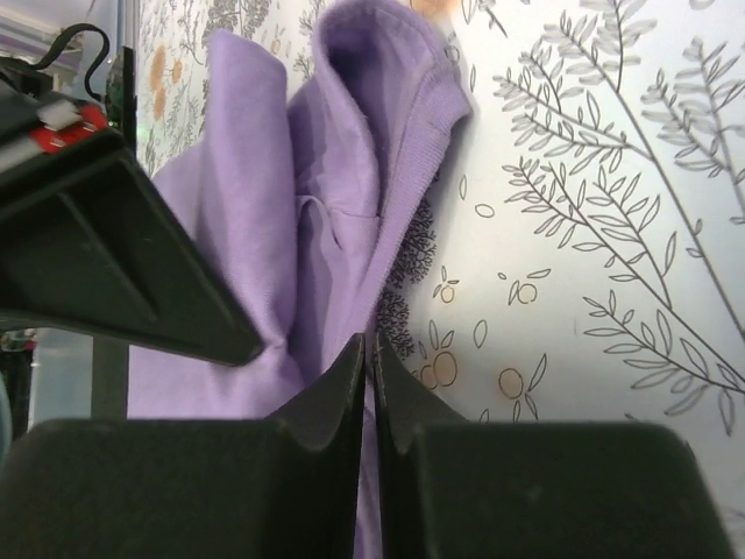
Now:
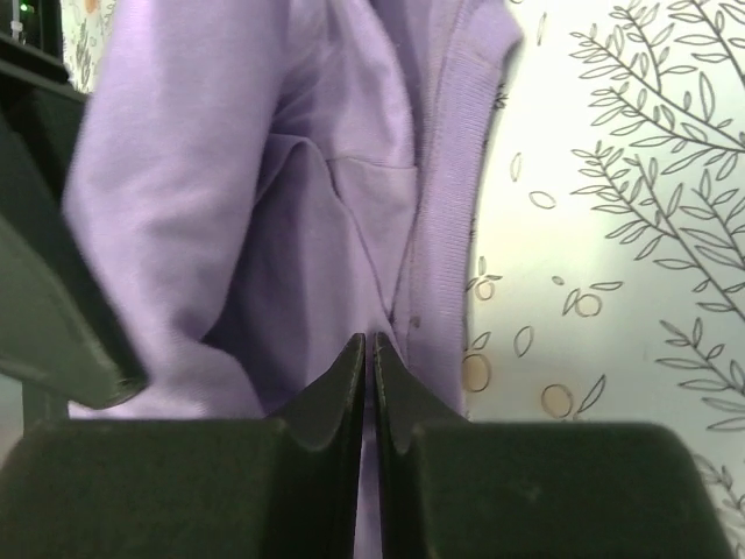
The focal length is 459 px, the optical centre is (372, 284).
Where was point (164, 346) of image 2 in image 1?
moved
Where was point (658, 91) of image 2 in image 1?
[559, 111]
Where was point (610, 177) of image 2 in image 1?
[532, 183]
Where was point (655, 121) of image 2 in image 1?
[560, 134]
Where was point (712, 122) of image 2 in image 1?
[600, 128]
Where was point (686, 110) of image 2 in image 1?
[580, 122]
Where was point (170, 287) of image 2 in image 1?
moved
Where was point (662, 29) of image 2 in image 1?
[556, 65]
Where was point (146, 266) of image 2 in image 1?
moved
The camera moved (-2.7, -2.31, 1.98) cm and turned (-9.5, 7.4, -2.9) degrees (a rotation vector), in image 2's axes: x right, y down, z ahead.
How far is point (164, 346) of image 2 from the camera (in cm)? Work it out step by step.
Same point in image 1: it moved, so can't triangulate
Estimated depth ≈ 9.7 cm
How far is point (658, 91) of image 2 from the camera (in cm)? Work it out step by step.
Same point in image 1: (559, 111)
Lens distortion: small
With the camera's turn undone = (559, 111) rotated by (9.5, -7.4, 2.9) degrees = (515, 37)
Parallax in x = 515 - 658 = -143 px
Pixels from centre = 515 - 372 = 143 px
Depth = (focal length × move right - pixels from centre × move ahead) / parallax = (459 × (-2.7) - 143 × 1.98) / (-143) = (-1239.3 - 283.14) / (-143) = -1522.44 / (-143) = 10.6 cm
